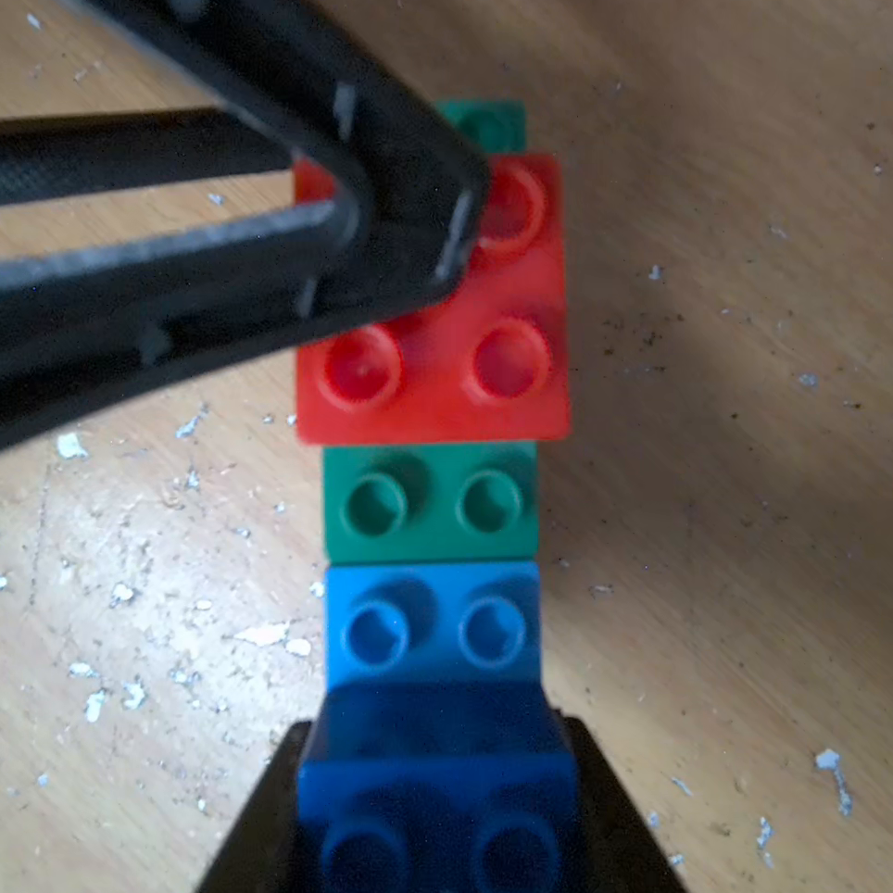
Getting the TCP in line with the green toy block near (428, 503) takes 0 cm to the right and 4 cm up.
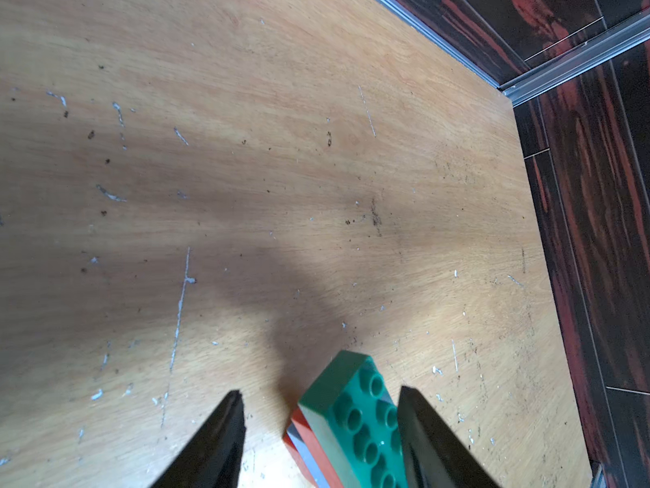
Getting the TCP in line with the green brick takes 1 cm to the right and 2 cm down.
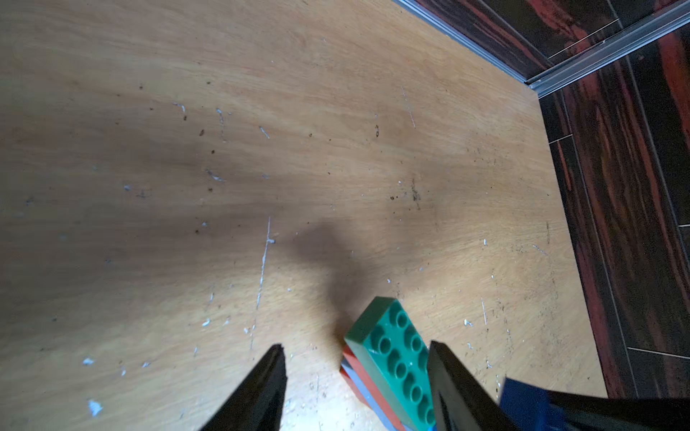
Getting the TCP in line with the red block near (358, 367) takes 0 cm to the right and 6 cm down.
